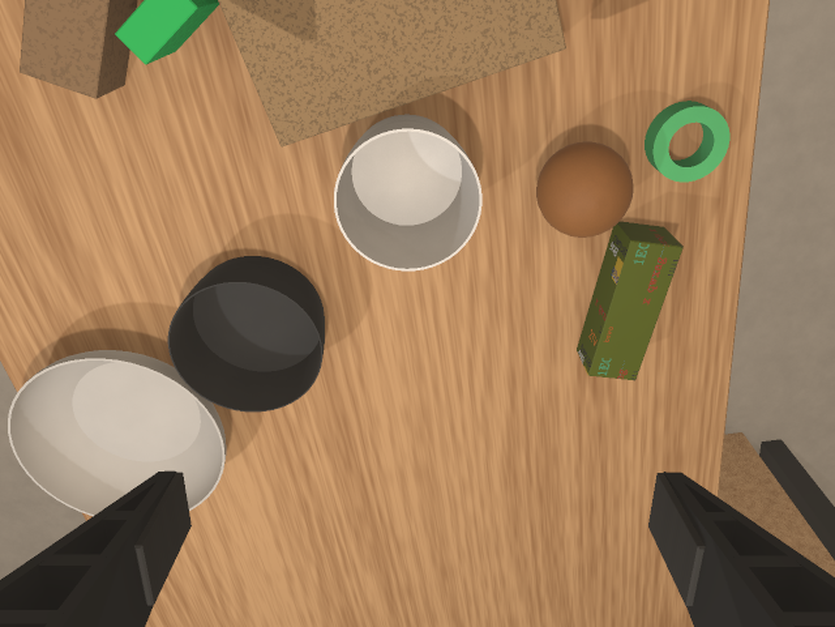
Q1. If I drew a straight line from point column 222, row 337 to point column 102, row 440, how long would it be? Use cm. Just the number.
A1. 16.4

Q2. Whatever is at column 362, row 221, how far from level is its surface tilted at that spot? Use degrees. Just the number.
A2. 84

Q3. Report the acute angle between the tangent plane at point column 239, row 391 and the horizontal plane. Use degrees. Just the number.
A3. 87

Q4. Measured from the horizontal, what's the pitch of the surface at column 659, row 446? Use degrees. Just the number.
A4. 0

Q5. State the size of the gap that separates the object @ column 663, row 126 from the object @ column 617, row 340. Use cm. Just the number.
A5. 4.1

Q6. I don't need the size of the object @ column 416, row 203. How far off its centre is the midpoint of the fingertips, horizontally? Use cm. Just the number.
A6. 3.1

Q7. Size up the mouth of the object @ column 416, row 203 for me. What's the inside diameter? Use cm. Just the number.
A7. 9.3

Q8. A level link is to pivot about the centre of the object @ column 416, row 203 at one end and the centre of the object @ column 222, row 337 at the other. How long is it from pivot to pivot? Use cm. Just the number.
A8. 17.2

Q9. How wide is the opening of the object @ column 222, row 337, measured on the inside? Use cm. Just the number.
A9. 11.3

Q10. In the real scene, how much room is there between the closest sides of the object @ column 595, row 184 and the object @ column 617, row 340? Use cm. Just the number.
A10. 1.8

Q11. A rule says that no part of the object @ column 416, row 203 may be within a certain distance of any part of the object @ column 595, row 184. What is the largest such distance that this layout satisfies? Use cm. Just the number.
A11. 4.5

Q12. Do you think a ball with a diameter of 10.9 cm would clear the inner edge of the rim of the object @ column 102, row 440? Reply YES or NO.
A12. YES

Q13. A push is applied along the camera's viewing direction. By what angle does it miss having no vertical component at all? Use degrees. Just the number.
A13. 61

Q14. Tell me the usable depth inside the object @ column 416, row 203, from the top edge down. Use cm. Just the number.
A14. 6.7

